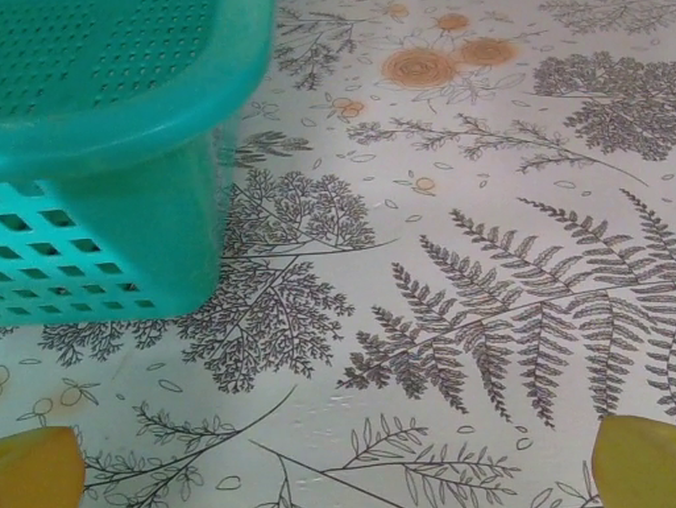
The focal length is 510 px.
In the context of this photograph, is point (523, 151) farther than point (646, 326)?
Yes

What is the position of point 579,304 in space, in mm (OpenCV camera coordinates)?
(85, 18, 181)

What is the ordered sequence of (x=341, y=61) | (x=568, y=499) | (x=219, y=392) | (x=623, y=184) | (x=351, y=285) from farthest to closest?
1. (x=341, y=61)
2. (x=623, y=184)
3. (x=351, y=285)
4. (x=219, y=392)
5. (x=568, y=499)

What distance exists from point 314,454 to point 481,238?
10.5 centimetres

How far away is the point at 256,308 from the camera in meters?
0.186

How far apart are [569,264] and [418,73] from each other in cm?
14.1

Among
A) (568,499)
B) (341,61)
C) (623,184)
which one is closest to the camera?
(568,499)

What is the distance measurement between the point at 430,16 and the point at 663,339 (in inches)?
9.29

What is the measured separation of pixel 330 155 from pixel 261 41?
0.136 metres

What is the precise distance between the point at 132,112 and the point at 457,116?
7.65 inches

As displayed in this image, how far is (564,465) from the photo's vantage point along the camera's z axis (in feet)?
0.481

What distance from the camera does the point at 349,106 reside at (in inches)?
10.36

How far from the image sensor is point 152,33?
1.023 feet

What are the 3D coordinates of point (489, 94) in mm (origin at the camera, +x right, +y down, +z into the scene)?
(77, -81, 264)

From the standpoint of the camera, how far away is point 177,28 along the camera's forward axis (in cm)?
31.5

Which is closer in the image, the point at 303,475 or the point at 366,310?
the point at 303,475

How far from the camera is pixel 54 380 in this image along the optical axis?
0.558 feet

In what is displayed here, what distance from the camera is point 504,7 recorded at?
324 mm

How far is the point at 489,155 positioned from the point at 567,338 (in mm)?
95

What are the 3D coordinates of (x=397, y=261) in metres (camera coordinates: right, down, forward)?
(0.023, 0.003, 0.197)

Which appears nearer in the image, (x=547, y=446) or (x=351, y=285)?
(x=547, y=446)

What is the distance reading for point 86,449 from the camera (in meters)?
0.155

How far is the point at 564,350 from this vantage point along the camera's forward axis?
0.557 ft
